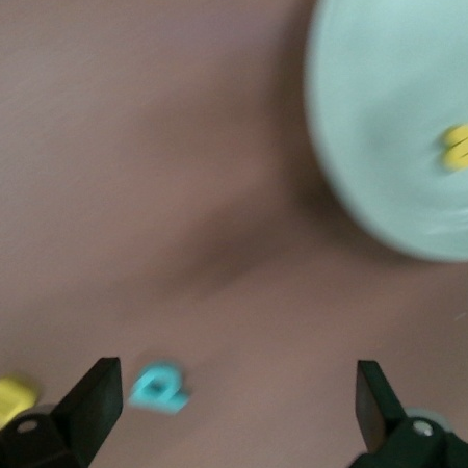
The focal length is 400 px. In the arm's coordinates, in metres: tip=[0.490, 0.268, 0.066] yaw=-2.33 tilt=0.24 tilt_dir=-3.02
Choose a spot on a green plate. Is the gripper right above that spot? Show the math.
Green plate: at (419, 54)
Where the gripper would land: (225, 295)
Error right in the image ≈ 0.104 m
Error up in the image ≈ 0.129 m
Image right, in the arm's axes = (cos(yaw), sin(yaw)) = (cos(-2.33), sin(-2.33)) = (-0.688, -0.725)
Image up, in the arm's axes = (-sin(yaw), cos(yaw)) = (0.725, -0.688)
Move = error right × image right + error up × image up = 0.104 × (-0.688, -0.725) + 0.129 × (0.725, -0.688) = (0.022, -0.164) m
Target = tip + move = (0.490, 0.268) + (0.022, -0.164) = (0.512, 0.104) m
Length of the move = √(0.022² + (-0.164)²) = 0.165 m
Lined up (within 0.02 m)? 0.165 ≥ 0.02, so no
